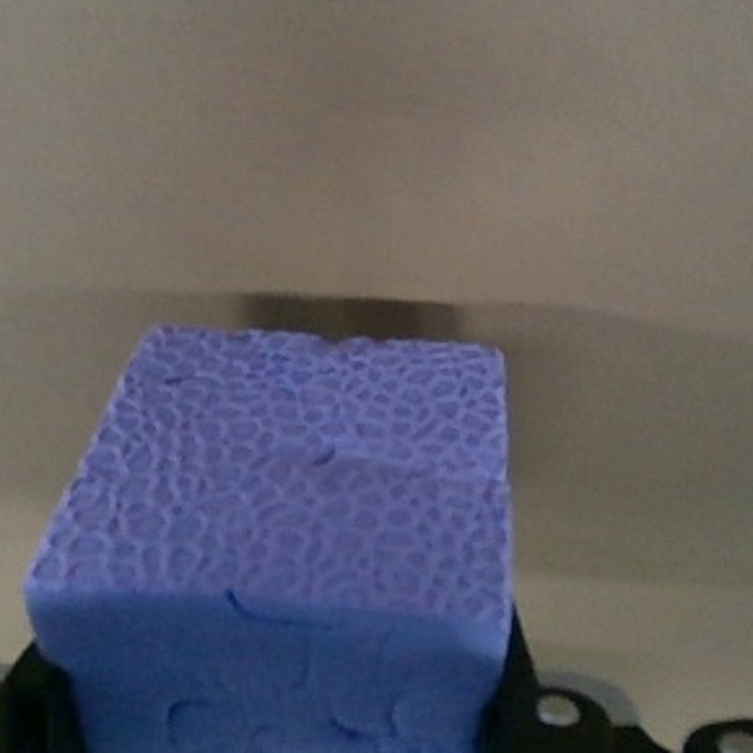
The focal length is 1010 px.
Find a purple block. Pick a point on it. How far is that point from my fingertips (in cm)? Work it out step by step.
Where the fingertips would meet: at (292, 648), depth ≈ 16.4 cm
Purple block: at (271, 580), depth ≈ 11.7 cm
Ahead = object depth − fingertip depth = 11.7 − 16.4 = -4.7 cm
Right of the fingertips ≈ 0.0 cm
Down from the fingertips ≈ -2.6 cm
Distance = √(ahead² + right² + down²) = √((-4.7)² + 0.0² + (-2.6)²) = 5.4 cm
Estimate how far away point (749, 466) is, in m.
0.19
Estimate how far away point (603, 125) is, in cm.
15.3
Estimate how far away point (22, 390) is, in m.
0.19
